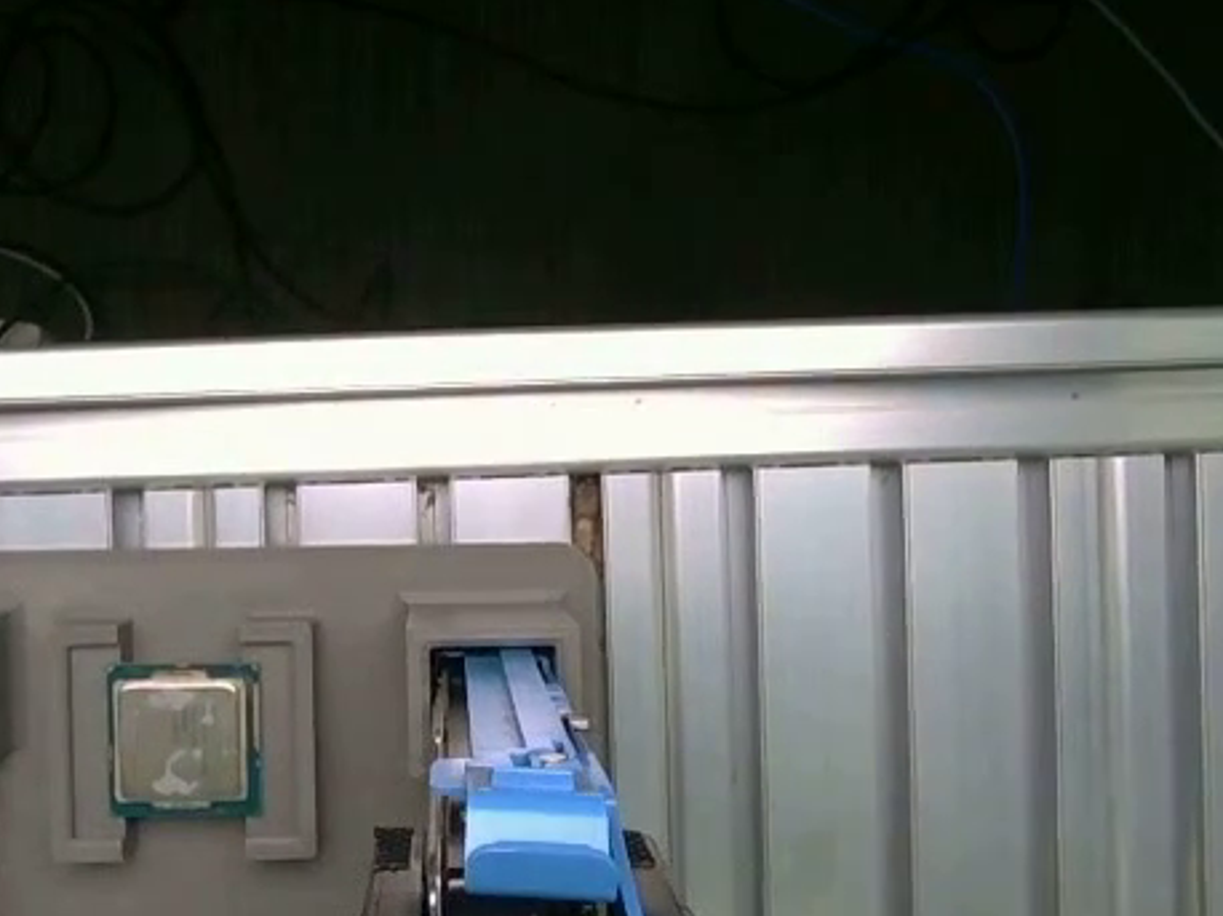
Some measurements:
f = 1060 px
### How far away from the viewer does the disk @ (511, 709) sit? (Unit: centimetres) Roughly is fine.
approximately 19 cm

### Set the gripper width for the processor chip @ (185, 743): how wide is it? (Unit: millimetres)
approximately 36 mm

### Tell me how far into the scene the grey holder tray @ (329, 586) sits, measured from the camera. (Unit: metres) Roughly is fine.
approximately 0.27 m

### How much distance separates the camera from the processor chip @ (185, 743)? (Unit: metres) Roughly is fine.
approximately 0.25 m

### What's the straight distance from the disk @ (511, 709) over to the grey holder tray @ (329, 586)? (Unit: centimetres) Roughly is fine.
approximately 9 cm

